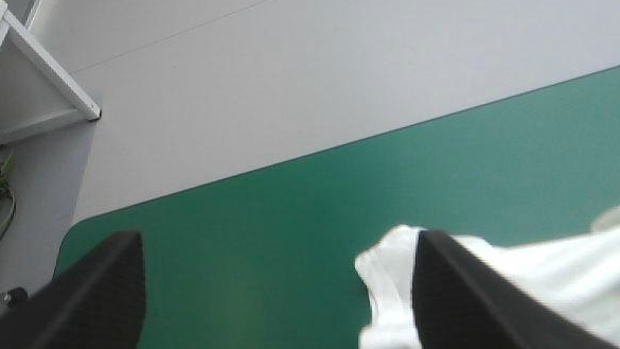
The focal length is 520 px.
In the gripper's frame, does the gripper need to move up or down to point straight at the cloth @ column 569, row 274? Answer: Down
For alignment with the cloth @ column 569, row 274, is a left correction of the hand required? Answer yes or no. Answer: No
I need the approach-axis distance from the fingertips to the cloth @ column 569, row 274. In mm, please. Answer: About 222 mm
